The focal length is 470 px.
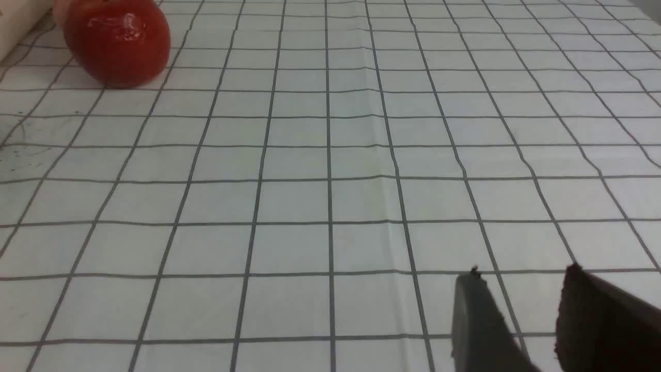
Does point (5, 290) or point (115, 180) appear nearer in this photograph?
point (5, 290)

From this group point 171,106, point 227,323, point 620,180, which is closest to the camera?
point 227,323

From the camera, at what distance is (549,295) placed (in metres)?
0.252

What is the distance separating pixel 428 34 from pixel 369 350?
0.351m

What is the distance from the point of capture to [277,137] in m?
0.356

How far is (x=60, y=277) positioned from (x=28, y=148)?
135 mm

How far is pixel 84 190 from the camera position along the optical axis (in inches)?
12.35

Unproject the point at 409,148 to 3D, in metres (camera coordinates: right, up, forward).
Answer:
(0.051, 0.034, 0.347)

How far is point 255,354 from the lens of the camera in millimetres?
232

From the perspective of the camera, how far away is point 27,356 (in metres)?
0.230

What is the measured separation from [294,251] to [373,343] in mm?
73

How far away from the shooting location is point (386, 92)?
1.322ft

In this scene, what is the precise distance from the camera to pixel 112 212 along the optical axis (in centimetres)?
29.9

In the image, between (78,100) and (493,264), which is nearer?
(493,264)

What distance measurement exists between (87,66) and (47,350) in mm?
242

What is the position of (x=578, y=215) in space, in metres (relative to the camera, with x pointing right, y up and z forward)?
(0.147, -0.013, 0.292)

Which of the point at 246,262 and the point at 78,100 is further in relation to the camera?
the point at 78,100

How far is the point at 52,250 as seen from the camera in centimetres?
27.8

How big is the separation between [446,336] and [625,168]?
18.5 centimetres

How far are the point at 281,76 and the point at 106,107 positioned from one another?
14.6 cm

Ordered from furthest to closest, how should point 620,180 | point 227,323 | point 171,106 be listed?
1. point 171,106
2. point 620,180
3. point 227,323

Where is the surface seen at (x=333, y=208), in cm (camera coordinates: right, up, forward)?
(-0.5, -0.9, 30.3)

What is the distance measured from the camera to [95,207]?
302 mm
